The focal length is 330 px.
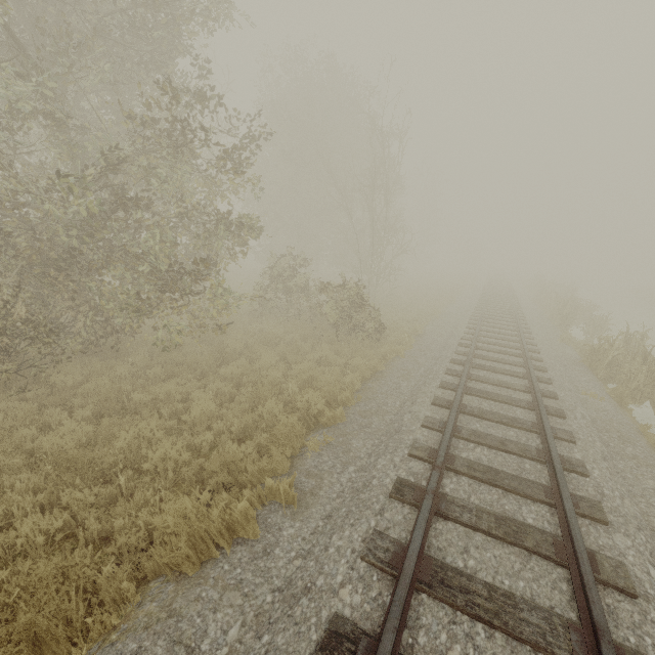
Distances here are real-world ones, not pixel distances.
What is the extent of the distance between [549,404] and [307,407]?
210 inches

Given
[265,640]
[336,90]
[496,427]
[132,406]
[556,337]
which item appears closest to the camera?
[265,640]

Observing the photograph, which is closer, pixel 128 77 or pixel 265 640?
pixel 265 640

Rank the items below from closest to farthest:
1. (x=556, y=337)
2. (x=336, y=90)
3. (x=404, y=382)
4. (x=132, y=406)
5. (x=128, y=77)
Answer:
(x=132, y=406) < (x=404, y=382) < (x=128, y=77) < (x=556, y=337) < (x=336, y=90)

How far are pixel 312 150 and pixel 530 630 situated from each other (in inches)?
1054

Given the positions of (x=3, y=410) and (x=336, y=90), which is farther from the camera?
(x=336, y=90)

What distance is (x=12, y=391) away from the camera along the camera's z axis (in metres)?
6.69

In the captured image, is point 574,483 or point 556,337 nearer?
point 574,483

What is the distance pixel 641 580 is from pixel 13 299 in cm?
1075

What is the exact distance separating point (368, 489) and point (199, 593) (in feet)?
7.27

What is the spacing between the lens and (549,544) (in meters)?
3.65

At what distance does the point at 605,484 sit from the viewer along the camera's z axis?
480 centimetres

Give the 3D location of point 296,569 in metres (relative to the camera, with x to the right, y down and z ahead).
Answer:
(-0.32, 2.50, 3.39)

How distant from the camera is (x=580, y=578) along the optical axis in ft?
10.6

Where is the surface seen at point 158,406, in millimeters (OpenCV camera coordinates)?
(-3636, 1703, 7031)

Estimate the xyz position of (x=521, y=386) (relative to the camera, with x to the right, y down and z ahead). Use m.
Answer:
(4.73, 1.44, 7.99)

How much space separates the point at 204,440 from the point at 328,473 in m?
2.59

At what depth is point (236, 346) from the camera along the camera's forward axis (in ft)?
32.4

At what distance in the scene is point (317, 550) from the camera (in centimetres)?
356

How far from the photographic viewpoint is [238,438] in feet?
21.0

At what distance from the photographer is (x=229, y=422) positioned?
6.49 metres

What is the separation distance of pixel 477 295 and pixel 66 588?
25.7 meters

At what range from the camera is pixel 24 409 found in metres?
6.18
